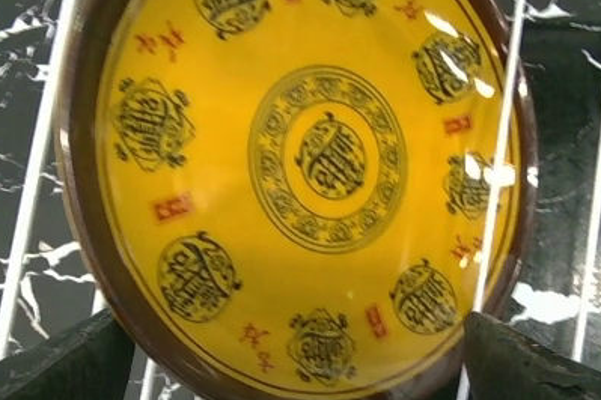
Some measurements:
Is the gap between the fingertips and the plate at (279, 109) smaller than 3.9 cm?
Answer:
no
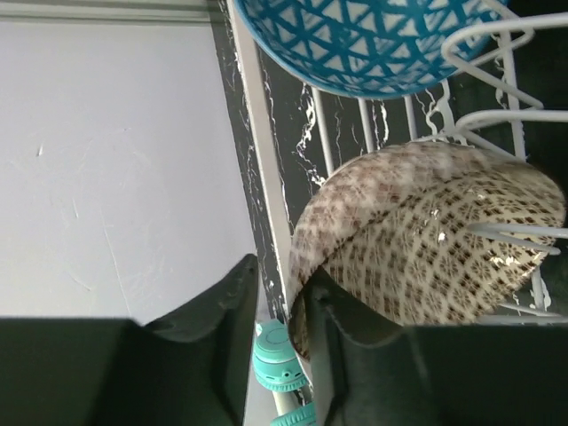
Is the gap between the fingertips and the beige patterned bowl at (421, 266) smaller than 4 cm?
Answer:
no
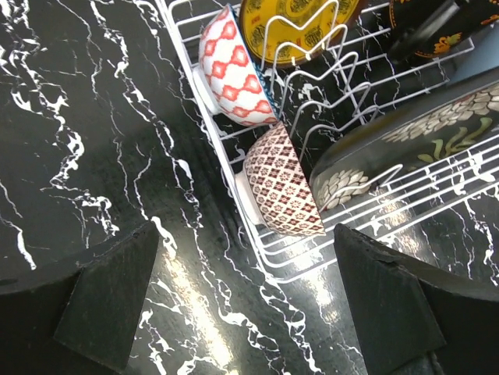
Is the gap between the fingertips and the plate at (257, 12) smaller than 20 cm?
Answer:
no
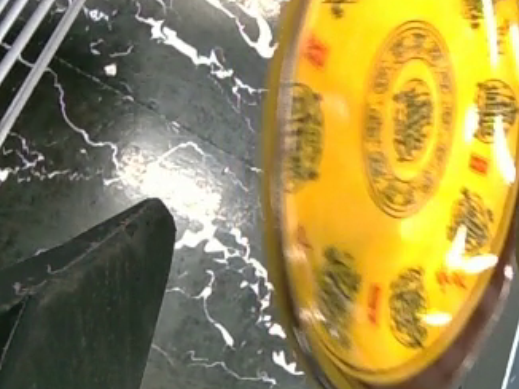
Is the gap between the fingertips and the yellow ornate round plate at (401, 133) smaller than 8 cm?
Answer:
yes
